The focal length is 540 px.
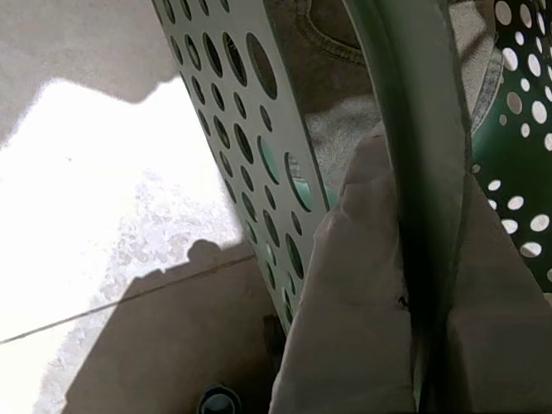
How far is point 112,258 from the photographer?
49.2 centimetres

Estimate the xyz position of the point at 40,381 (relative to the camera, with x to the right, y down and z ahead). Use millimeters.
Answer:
(-205, 154, 515)

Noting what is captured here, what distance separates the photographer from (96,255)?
48.9cm

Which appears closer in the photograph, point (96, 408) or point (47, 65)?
point (47, 65)

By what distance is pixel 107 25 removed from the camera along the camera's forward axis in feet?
1.411

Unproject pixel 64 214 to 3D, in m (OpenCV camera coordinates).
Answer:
(-0.172, 0.005, 0.472)

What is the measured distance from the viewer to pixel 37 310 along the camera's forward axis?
49.5 centimetres

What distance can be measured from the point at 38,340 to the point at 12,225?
108mm

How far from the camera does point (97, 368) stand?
52.3 centimetres

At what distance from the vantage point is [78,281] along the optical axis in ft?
1.617

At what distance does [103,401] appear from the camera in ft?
1.755

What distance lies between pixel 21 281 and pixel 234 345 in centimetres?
19.7

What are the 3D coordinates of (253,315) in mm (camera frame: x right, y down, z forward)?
(-20, 107, 543)

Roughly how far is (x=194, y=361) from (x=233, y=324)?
51 mm

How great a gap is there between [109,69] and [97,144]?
0.061m

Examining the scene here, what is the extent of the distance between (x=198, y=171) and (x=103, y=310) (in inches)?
5.91

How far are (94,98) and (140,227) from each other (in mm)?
115

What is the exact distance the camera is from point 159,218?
48.9 centimetres

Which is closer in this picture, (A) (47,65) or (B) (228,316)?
(A) (47,65)

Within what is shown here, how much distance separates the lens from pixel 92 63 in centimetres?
43.7
